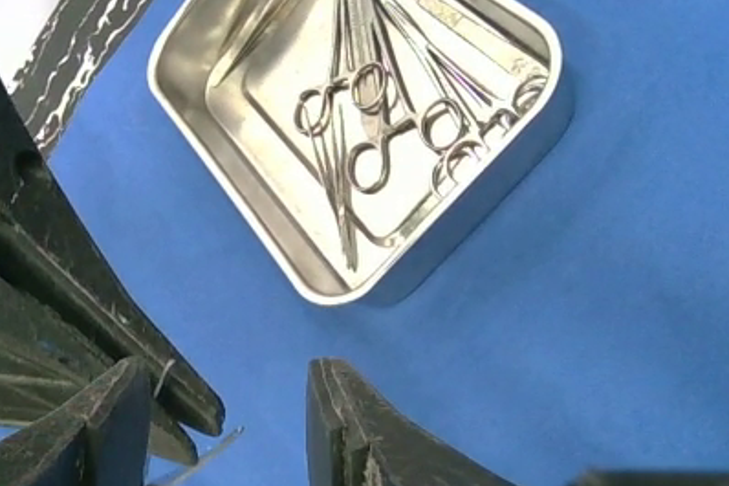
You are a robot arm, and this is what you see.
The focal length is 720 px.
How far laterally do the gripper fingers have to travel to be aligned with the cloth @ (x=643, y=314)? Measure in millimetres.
Right: 162 millimetres.
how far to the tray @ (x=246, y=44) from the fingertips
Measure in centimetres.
~35.8 centimetres.
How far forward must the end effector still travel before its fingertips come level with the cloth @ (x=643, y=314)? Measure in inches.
~3.6 inches.
